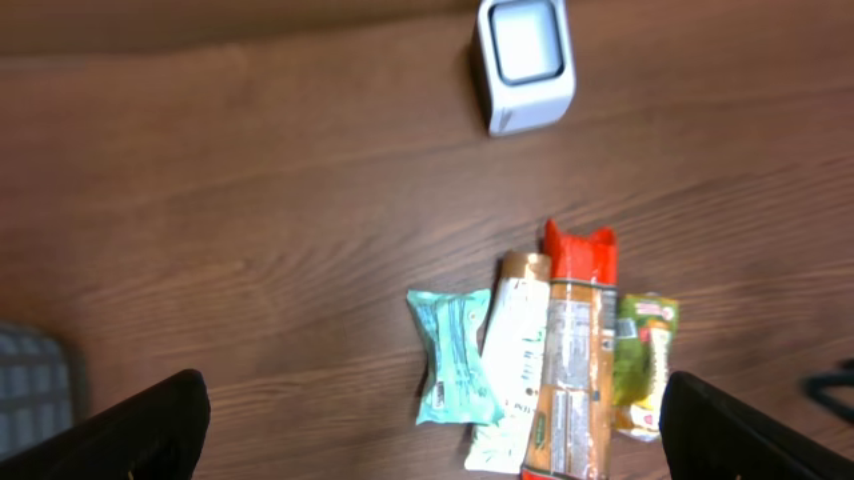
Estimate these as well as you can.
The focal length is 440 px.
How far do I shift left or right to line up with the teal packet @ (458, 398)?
In the left-right direction, the teal packet @ (458, 398) is displaced from the claw by 2.8 cm to the right.

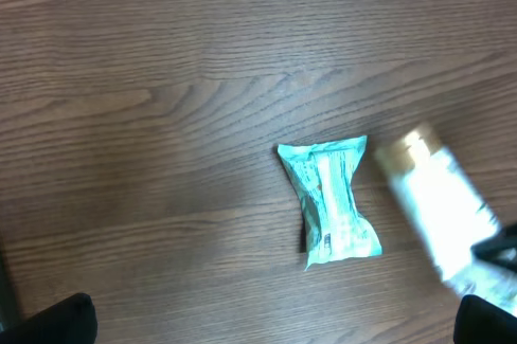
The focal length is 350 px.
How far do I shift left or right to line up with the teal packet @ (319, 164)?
In the left-right direction, the teal packet @ (319, 164) is displaced from the claw by 4.8 cm to the right.

